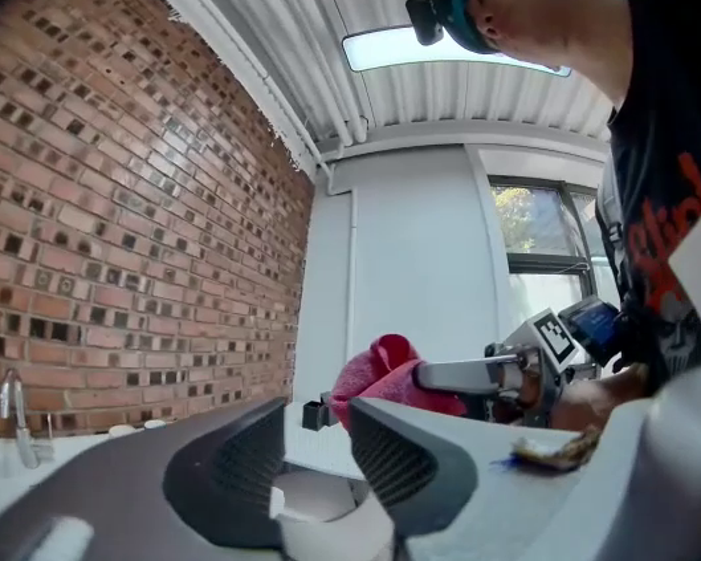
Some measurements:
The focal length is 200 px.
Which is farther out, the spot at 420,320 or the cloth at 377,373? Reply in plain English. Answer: I think the spot at 420,320.
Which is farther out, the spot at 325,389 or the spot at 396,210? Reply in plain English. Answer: I think the spot at 396,210.
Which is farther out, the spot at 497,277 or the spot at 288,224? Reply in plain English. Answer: I think the spot at 288,224.
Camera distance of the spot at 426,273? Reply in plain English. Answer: I'd say 1230 millimeters.
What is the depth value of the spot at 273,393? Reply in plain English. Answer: It's 1056 millimeters away.
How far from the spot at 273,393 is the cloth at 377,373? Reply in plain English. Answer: I'd say 1171 millimeters.
